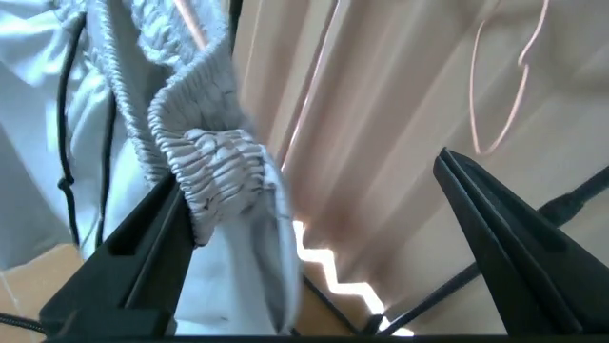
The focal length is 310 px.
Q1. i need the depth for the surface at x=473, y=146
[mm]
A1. 646

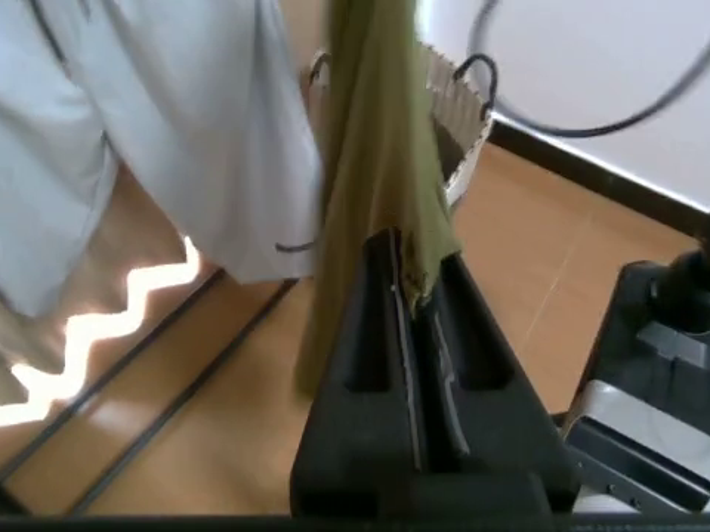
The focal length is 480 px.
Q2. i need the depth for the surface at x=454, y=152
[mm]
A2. 1171

